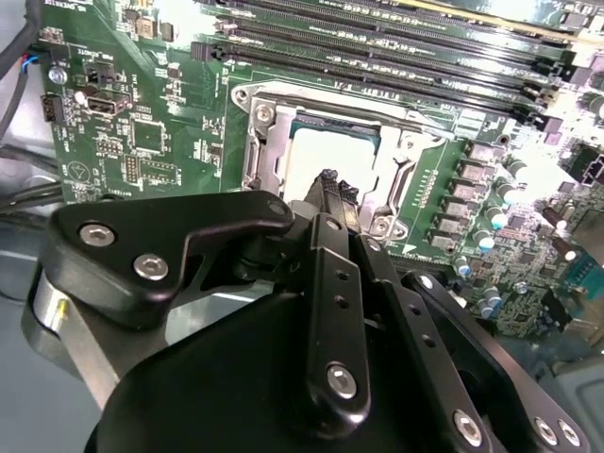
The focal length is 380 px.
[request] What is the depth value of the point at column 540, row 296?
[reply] approximately 224 mm
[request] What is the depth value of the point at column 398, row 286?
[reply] approximately 100 mm
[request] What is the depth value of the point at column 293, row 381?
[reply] approximately 65 mm
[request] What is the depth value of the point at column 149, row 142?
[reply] approximately 191 mm
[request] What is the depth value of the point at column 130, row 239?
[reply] approximately 75 mm
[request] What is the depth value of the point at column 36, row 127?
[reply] approximately 206 mm
